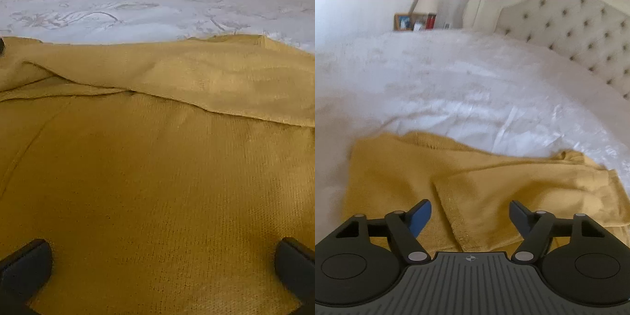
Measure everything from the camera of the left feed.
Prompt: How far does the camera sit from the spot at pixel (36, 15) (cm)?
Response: 44.9

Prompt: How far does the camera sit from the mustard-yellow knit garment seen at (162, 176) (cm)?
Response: 16.5

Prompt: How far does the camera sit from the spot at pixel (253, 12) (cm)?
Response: 41.7

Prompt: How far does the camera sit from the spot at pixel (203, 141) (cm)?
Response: 18.3

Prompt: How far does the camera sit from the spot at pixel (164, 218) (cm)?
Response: 14.6

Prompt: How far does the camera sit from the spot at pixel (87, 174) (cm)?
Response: 16.7

